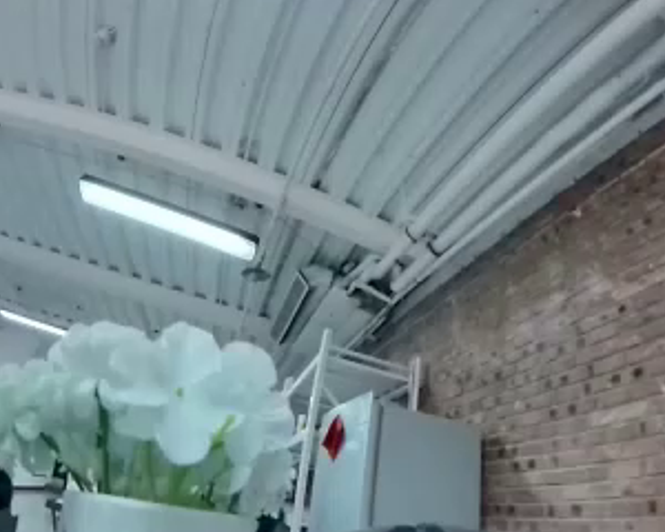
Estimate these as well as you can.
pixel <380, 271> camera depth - 2088 mm.
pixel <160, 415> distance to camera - 100 mm.
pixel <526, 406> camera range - 1057 mm.
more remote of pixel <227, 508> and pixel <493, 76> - Pixel <493, 76>.
